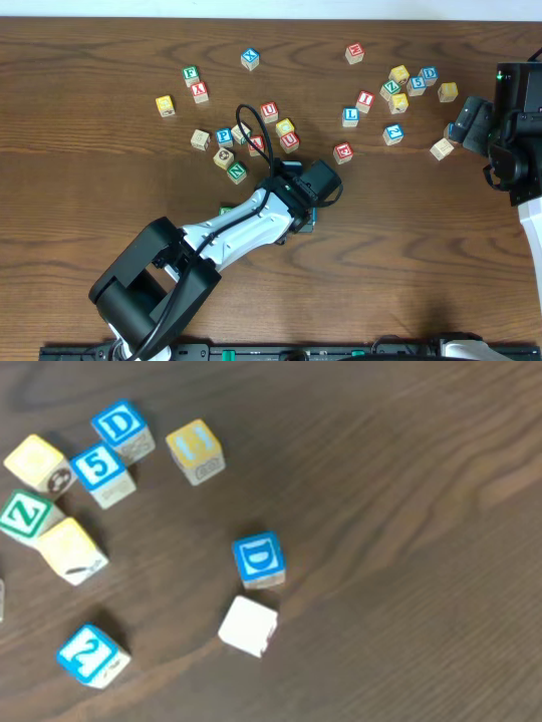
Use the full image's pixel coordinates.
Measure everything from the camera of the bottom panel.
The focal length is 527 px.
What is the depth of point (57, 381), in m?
0.434
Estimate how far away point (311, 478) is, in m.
0.425
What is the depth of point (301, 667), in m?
0.384
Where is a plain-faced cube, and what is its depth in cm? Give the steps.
Position in the image: (246, 625)
Edge pixels: (238, 647), (259, 602)
Apparent size = sqrt((259 - 238)^2 + (647 - 602)^2) = 50 px
Real size: about 3.4 cm
Distance = focal length * real size / apparent size = 527 * 3.4 / 50 = 35.8 cm
